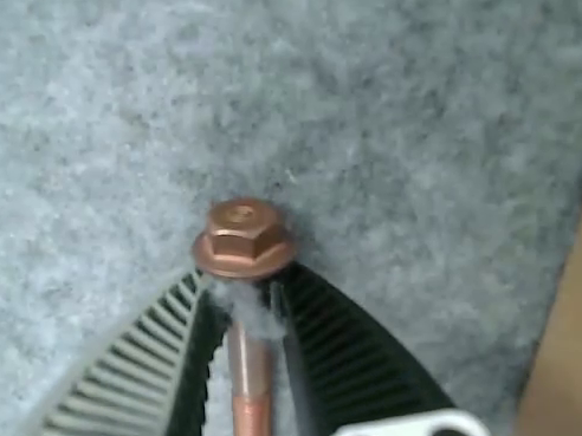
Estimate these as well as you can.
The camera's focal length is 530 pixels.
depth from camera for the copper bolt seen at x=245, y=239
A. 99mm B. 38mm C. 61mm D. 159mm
A. 99mm
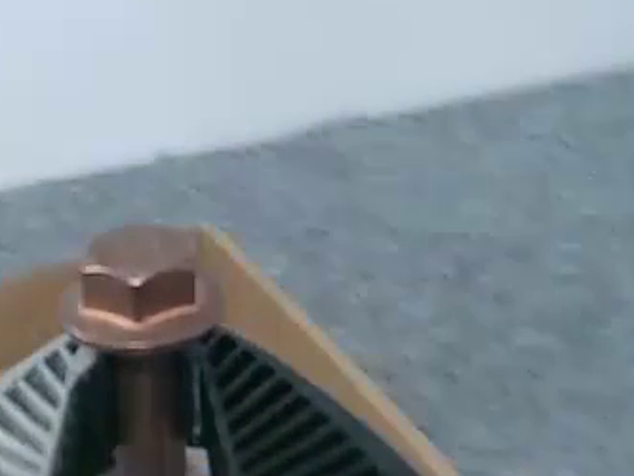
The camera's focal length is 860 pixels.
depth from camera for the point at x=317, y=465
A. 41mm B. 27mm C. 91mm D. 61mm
C. 91mm
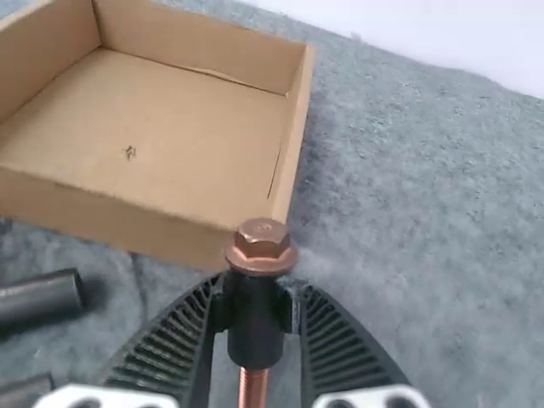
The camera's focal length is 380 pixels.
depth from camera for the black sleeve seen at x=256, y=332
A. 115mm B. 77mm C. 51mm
A. 115mm
